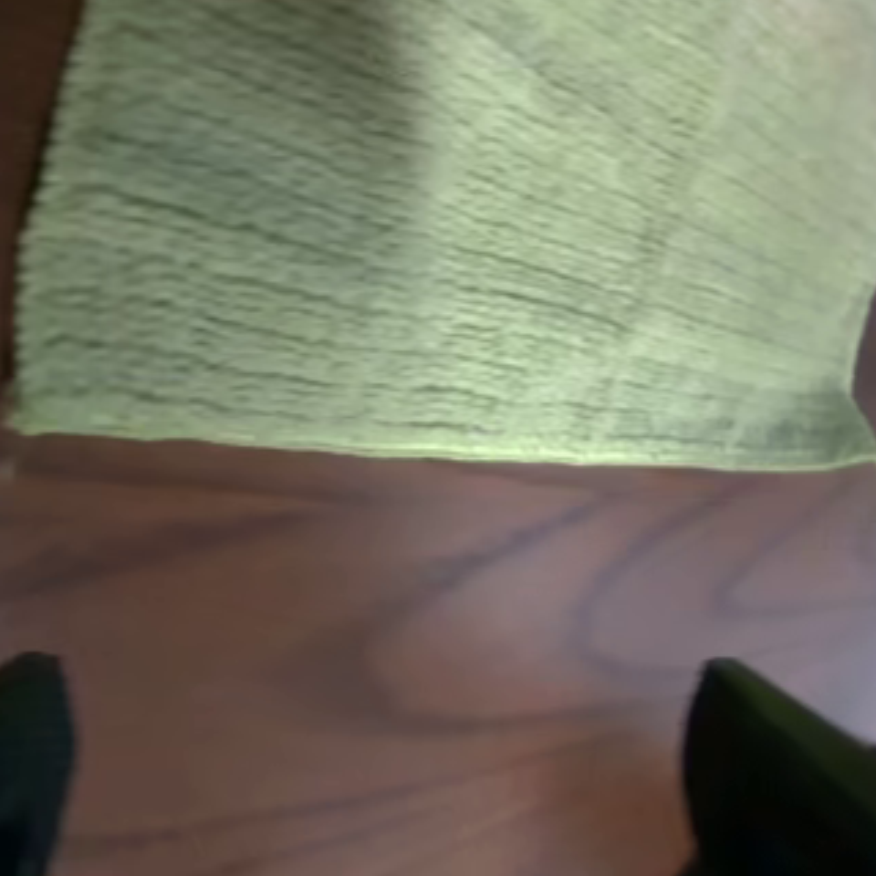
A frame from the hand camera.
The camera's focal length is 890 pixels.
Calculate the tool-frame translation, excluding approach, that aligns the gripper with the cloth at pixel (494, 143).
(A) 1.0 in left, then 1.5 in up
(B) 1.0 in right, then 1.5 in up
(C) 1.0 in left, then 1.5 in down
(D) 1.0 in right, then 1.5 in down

(B) 1.0 in right, then 1.5 in up

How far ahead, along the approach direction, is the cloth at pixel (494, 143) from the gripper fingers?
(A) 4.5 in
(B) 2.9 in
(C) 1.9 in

(A) 4.5 in

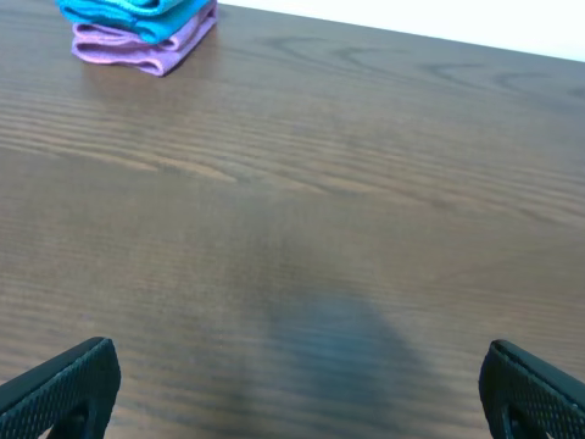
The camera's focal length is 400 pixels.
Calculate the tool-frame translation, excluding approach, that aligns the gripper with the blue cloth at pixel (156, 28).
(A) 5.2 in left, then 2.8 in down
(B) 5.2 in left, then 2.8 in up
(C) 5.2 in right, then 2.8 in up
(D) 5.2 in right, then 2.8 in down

(B) 5.2 in left, then 2.8 in up

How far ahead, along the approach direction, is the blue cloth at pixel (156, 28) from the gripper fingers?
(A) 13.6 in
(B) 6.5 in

(A) 13.6 in

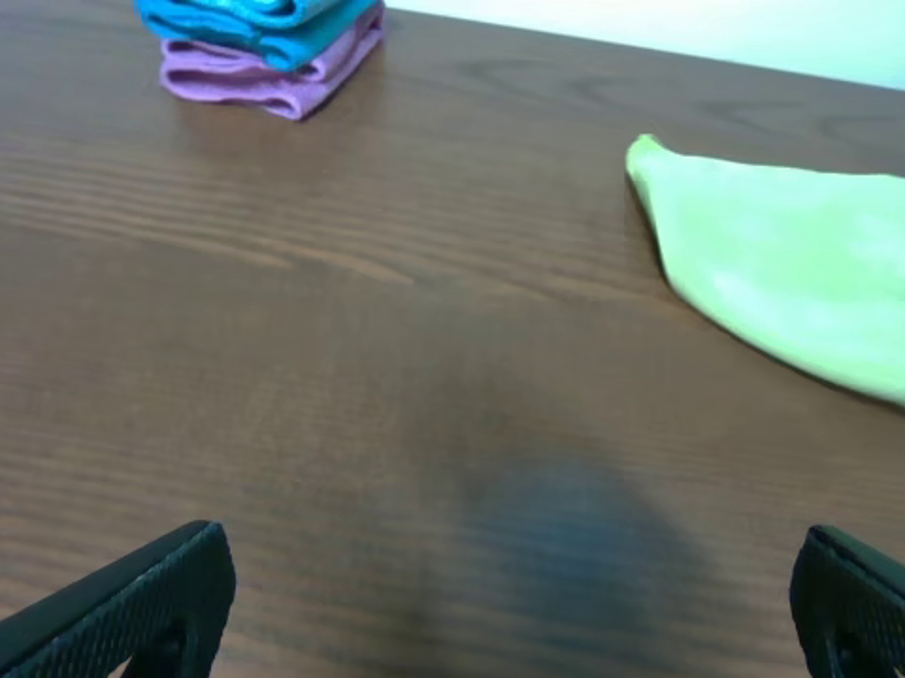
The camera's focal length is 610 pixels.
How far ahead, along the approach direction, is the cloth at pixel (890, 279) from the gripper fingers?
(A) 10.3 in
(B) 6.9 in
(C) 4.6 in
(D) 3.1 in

(A) 10.3 in

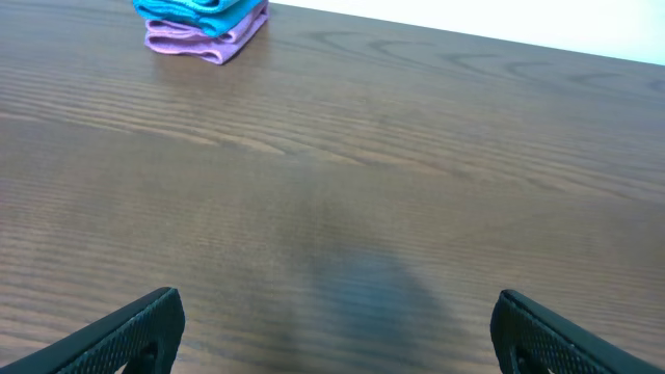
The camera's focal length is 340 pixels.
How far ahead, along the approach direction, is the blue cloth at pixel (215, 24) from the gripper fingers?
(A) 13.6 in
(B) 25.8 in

(A) 13.6 in

